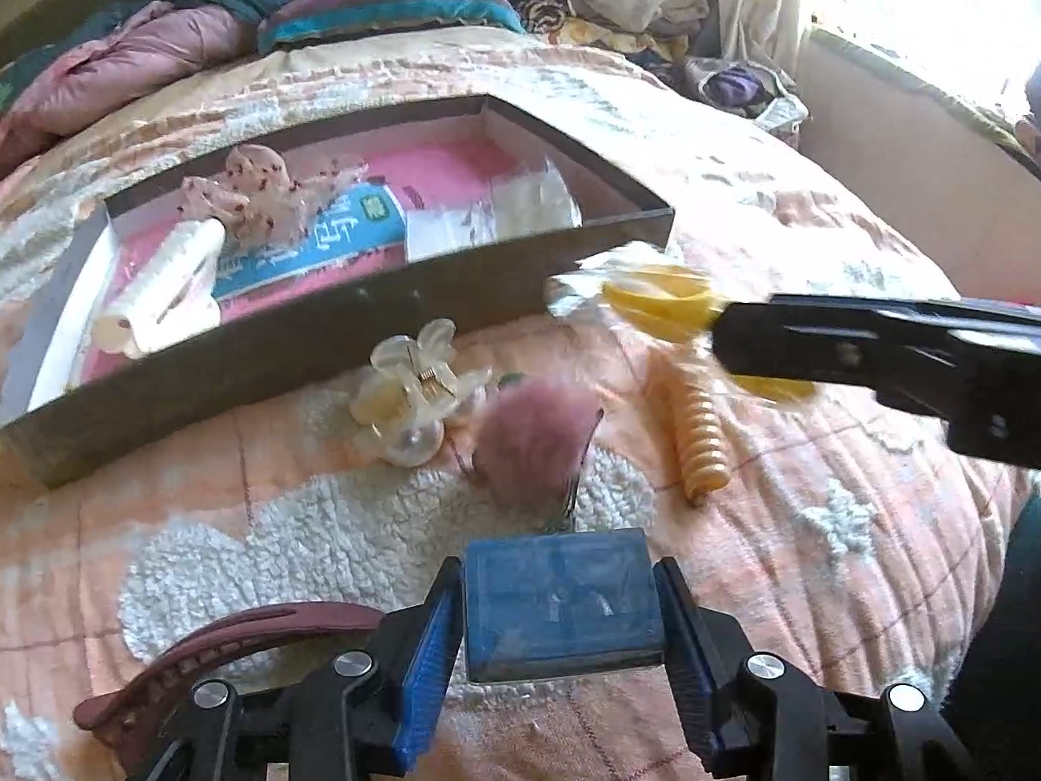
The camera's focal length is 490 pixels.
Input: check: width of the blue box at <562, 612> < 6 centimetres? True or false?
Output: True.
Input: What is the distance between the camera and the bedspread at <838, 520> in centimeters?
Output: Roughly 16.7 centimetres.
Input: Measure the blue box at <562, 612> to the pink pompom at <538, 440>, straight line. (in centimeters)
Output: Roughly 5.7 centimetres.
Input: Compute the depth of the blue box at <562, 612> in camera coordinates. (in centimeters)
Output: Roughly 9.6 centimetres.
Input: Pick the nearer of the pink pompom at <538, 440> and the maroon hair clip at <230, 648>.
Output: The maroon hair clip.
